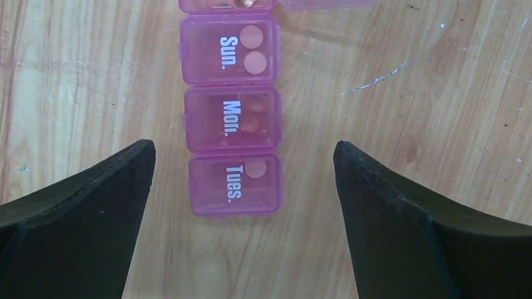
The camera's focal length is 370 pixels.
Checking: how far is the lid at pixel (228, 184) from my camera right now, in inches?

6.2

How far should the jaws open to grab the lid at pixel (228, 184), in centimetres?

2.6

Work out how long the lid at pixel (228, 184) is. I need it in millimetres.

39

